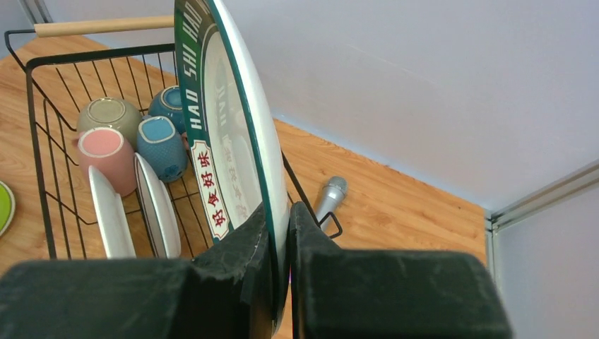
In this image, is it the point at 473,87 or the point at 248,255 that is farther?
the point at 473,87

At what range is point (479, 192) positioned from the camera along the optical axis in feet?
2.314

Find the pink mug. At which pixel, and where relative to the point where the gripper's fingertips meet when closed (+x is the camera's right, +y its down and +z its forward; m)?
[106,155], offset (-0.265, -0.035, 0.280)

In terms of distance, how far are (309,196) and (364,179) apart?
0.478 ft

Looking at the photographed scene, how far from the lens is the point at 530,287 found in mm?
605

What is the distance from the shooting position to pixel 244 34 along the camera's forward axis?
58.3 cm

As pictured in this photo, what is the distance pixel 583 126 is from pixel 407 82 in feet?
0.995

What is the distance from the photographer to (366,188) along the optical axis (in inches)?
26.53

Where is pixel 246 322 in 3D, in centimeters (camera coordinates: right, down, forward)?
(-1.0, 3.1, 6.1)

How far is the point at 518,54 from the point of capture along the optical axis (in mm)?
464

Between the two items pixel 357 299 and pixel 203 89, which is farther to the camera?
pixel 203 89

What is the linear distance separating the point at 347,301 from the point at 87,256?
0.565 m

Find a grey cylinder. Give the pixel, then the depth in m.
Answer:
[328, 194], 0.595 m

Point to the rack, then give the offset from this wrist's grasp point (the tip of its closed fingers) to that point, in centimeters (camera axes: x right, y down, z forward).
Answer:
(32,106), offset (-36.5, -10.4, 27.2)

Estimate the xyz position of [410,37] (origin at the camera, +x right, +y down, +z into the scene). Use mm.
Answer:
(187, -215, 495)

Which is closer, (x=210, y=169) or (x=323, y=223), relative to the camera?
(x=210, y=169)

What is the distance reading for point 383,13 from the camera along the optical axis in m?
0.480

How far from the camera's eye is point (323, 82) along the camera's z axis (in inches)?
24.07

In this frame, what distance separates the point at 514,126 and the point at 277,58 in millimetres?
464

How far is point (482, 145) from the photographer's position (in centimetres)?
60.7

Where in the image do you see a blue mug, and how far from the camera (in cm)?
(161, 144), 46.6 cm
